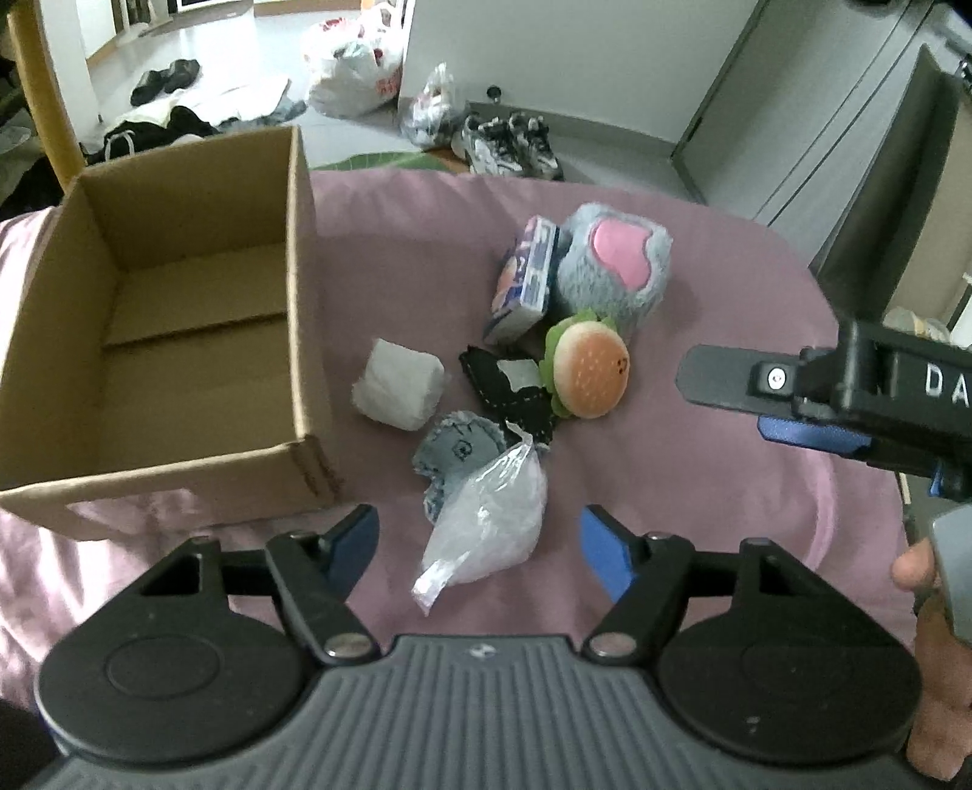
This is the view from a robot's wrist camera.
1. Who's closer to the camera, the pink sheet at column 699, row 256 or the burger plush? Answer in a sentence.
In the depth comparison of the pink sheet and the burger plush, the closer one is the burger plush.
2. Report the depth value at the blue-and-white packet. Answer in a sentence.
The distance between the camera and the blue-and-white packet comes out to 9.5 in.
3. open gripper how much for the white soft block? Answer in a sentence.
A gripper closing on the white soft block needs an opening of about 1.7 in.
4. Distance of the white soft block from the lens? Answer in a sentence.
The estimated depth of the white soft block from the camera is 8.9 in.
